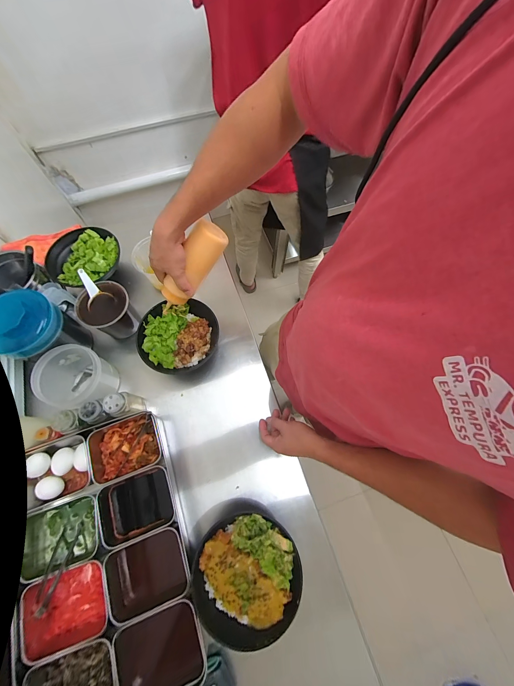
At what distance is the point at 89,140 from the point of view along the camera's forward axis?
3.827ft

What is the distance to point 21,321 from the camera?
0.477 metres

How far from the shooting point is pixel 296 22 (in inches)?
21.34

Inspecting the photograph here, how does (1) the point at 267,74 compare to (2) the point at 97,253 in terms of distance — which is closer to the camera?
(1) the point at 267,74

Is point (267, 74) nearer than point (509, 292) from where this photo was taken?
No

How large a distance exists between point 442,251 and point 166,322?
1.741 feet

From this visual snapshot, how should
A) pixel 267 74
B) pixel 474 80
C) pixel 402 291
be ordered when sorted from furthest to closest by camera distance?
1. pixel 267 74
2. pixel 402 291
3. pixel 474 80

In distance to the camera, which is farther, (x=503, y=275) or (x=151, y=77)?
(x=151, y=77)

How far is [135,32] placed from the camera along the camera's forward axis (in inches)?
40.72

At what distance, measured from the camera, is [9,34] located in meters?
0.892

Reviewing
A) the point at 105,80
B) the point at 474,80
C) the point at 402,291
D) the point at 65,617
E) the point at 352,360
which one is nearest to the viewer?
the point at 474,80

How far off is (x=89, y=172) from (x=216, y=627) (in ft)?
5.742

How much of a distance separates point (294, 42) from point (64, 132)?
1.362 metres

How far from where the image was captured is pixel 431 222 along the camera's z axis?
17.4cm

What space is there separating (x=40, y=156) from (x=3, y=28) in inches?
14.82

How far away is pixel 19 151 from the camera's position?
1140 millimetres

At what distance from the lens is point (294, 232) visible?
38.54 inches

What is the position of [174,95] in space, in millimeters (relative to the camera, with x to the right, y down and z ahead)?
(-399, -1202, 1231)

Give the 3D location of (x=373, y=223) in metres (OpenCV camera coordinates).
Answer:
(0.102, -0.104, 0.221)

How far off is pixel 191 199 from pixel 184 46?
137.0 centimetres

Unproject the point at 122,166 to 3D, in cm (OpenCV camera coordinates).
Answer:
(-68.8, -90.3, 130.2)

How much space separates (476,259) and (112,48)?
1604mm

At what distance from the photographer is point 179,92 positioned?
4.047ft
